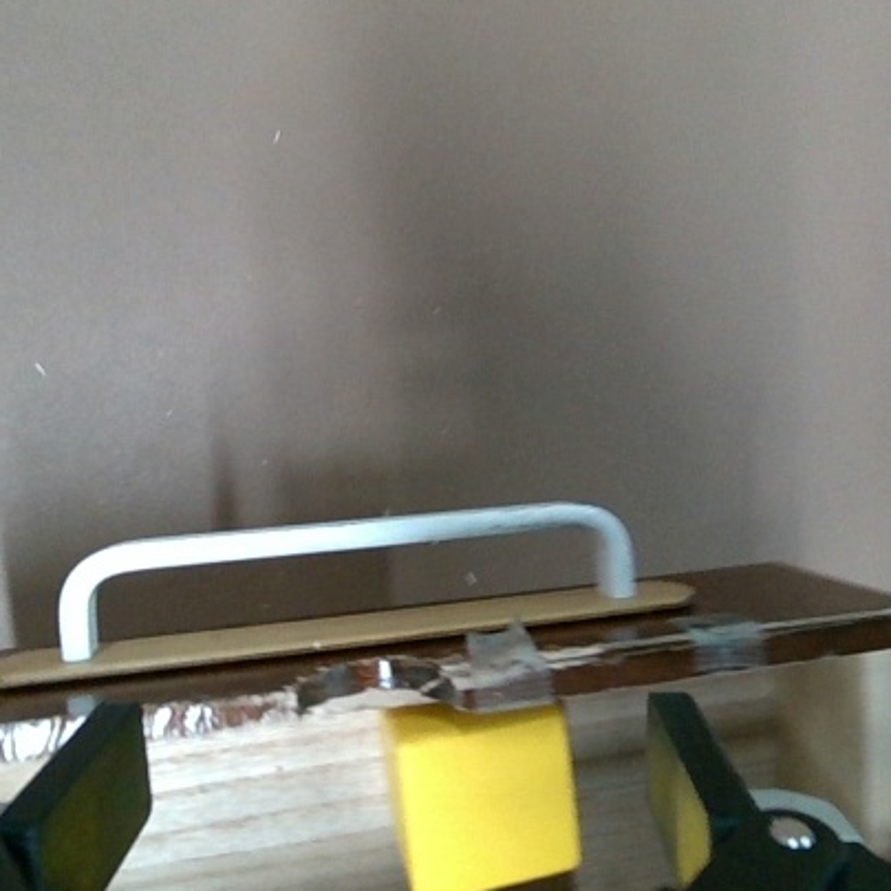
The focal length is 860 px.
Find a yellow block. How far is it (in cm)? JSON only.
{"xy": [481, 801], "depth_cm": 24.3}
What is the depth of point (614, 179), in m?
0.418
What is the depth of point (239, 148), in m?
0.382
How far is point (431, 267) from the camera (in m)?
0.403
